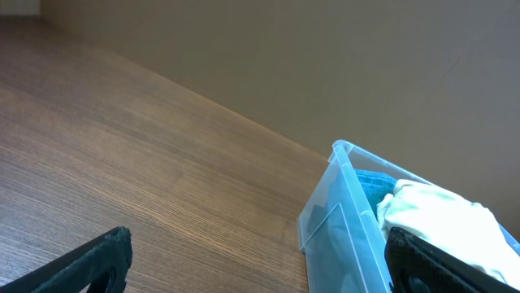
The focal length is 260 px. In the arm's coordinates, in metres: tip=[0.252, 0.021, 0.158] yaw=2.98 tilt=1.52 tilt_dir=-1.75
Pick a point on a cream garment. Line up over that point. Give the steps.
Cream garment: at (452, 222)
Where the gripper would land: below the picture
Error right in the picture ≈ 0.256 m
Error up in the picture ≈ 0.149 m
Picture right, in the arm's axes = (cos(yaw), sin(yaw)) = (cos(2.98), sin(2.98)) = (-0.987, 0.161)
Picture up, in the arm's axes = (-sin(yaw), cos(yaw)) = (-0.161, -0.987)
Move = error right · picture right + error up · picture up = 0.256 · (-0.987, 0.161) + 0.149 · (-0.161, -0.987) = (-0.277, -0.106) m
Target = tip + move = (0.252, 0.021) + (-0.277, -0.106) = (-0.025, -0.085) m
Length of the move = √((-0.277)² + (-0.106)²) = 0.297 m
Lined up before moving (within 0.02 m)? 0.297 ≥ 0.02, so no
